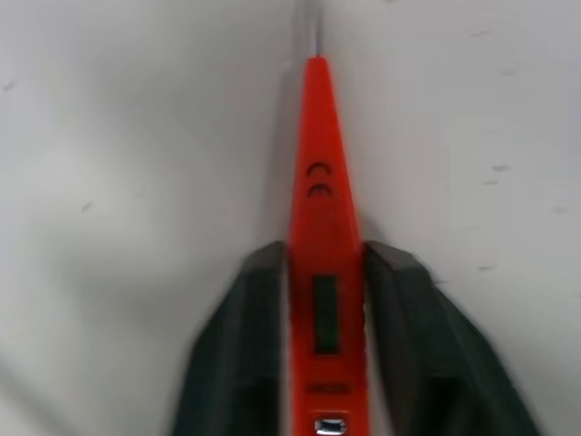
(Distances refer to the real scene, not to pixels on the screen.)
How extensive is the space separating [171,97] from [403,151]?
0.055 metres

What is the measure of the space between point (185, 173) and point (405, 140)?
0.052 m

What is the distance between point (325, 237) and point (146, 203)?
4.5cm

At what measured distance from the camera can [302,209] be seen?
0.090 metres

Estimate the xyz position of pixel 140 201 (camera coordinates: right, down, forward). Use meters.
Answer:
(-0.036, -0.004, 0.104)

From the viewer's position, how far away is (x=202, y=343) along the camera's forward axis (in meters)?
0.070

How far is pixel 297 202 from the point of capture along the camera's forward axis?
0.298 ft

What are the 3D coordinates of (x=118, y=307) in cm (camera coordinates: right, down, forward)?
(-4.2, 2.2, 10.4)

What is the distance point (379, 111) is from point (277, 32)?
29 millimetres

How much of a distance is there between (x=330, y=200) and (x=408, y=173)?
2.2 centimetres

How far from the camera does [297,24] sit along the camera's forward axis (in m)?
0.097

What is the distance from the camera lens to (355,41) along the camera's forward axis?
0.096 m

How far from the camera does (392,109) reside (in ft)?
0.320

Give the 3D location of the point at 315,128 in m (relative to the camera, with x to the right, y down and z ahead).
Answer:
(0.005, -0.019, 0.090)

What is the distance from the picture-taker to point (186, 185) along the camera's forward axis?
0.337 feet

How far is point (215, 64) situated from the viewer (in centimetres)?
9.9

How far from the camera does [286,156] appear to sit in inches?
3.96
